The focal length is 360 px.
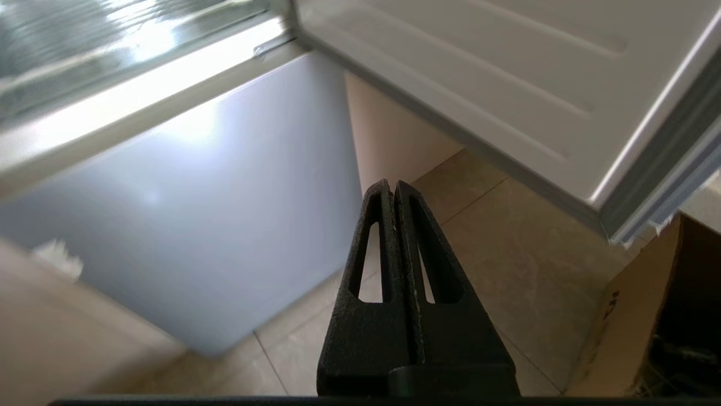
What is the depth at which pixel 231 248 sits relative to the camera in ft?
2.750

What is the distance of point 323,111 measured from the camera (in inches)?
30.33

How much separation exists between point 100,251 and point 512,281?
1078 mm

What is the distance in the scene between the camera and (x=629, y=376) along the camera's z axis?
0.660m

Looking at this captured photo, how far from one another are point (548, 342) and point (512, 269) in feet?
0.777

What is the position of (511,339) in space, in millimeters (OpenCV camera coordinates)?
(430, 385, 1044)

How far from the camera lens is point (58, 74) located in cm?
53.3

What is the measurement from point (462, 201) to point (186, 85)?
1.009m

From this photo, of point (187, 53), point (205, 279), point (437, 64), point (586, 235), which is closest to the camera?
point (437, 64)

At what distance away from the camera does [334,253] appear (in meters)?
1.118

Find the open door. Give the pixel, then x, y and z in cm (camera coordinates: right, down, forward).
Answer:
[507,84], at (15.0, -12.4, 37.5)

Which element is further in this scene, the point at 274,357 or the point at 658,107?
the point at 274,357

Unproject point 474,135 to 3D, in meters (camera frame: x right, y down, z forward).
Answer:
(0.139, -0.086, 0.449)

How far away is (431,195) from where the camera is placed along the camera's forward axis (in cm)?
137.5

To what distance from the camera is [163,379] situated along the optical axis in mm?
1093

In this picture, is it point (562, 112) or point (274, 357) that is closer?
point (562, 112)

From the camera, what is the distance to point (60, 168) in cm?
54.2

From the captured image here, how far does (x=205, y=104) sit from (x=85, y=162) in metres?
0.196
